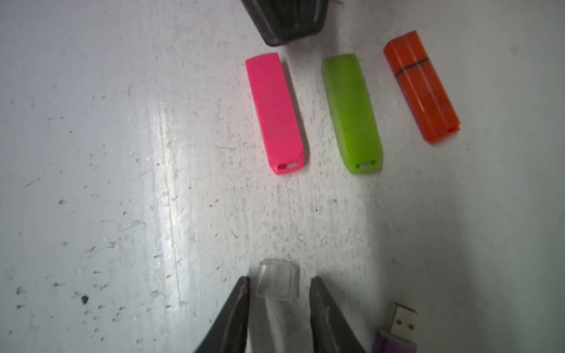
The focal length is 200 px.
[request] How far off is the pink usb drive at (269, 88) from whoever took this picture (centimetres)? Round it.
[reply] The camera is 10 centimetres from the pink usb drive at (269, 88).
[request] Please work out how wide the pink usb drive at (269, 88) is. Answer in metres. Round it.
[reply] Something like 0.02 metres.
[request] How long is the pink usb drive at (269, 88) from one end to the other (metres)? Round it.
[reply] 0.06 metres or so.
